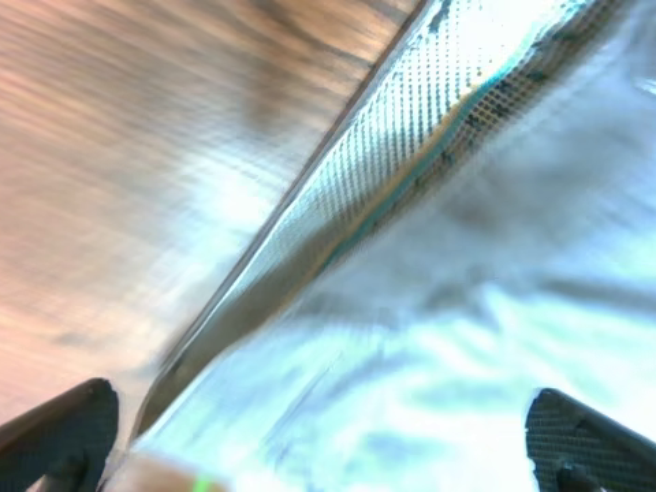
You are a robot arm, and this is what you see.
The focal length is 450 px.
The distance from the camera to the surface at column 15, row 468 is 6.4cm.
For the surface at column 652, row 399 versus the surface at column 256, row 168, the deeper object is the surface at column 652, row 399.
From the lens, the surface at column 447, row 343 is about 15.4cm away.
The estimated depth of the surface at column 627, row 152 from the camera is 10.5cm.
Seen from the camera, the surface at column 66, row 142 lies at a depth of 12.1cm.
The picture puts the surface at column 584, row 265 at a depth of 12.6cm.
